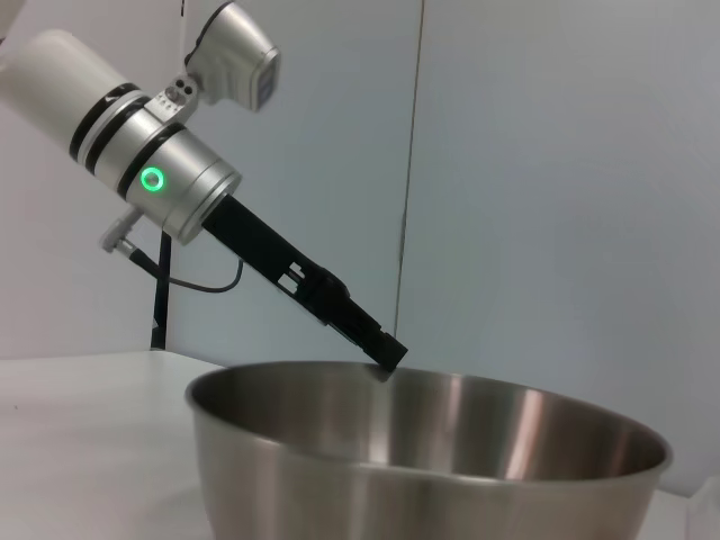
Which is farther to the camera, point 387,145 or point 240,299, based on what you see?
point 240,299

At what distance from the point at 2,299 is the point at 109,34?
0.341 metres

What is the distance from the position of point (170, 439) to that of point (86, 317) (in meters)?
0.375

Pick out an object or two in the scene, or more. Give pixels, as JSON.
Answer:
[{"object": "bowl", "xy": [428, 461]}]

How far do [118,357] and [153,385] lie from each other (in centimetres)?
16.9

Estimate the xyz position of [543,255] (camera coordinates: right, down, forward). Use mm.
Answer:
(159, -14, 614)

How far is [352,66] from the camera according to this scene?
740 millimetres

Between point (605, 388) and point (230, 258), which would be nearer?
point (605, 388)

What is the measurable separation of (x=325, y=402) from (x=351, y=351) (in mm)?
334

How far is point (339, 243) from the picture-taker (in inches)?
29.87

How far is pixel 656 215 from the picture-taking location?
1.824 ft

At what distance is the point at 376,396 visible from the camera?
429 mm

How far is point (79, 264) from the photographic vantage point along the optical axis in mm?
850

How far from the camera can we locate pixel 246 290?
2.794ft

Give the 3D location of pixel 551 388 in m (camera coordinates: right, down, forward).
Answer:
(0.165, 0.105, 0.613)

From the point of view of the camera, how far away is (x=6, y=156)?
2.515 feet

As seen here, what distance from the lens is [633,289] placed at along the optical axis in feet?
1.864

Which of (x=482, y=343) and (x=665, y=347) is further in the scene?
(x=482, y=343)
